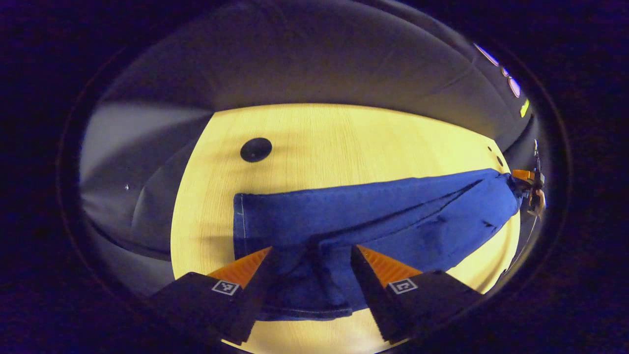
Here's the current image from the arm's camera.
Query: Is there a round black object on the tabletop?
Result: Yes, there is.
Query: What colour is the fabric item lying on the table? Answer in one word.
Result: Blue
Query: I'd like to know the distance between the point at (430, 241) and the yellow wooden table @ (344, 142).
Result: 24.0 cm
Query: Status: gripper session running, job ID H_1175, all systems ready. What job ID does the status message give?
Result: H_1175
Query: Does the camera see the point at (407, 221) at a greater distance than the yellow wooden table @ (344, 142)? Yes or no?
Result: no
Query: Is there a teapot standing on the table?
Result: No, there isn't.
